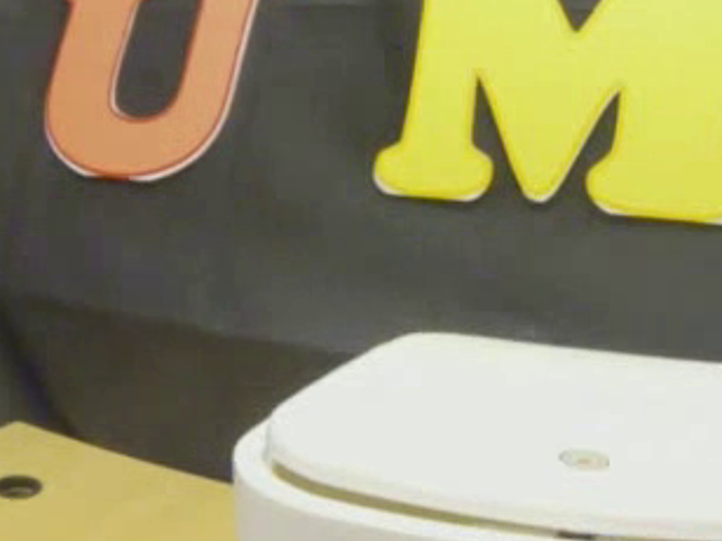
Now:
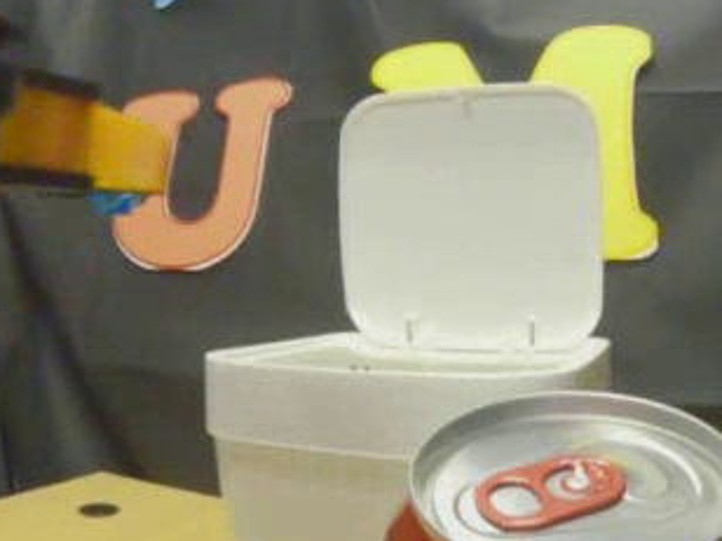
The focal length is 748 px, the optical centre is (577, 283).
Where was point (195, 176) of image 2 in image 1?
[154, 63]
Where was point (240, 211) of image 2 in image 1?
[208, 111]
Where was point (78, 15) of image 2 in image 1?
out of view
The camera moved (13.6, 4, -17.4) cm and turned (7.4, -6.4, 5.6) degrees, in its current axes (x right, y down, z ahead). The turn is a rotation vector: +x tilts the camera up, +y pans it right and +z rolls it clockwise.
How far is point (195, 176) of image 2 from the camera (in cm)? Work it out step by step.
Same point in image 1: (154, 63)
Lens distortion: too large to triangulate
Estimated depth ≈ 96.2 cm
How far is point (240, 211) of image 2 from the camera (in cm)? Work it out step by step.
Same point in image 1: (208, 111)
Lens distortion: too large to triangulate
Estimated depth ≈ 93.9 cm
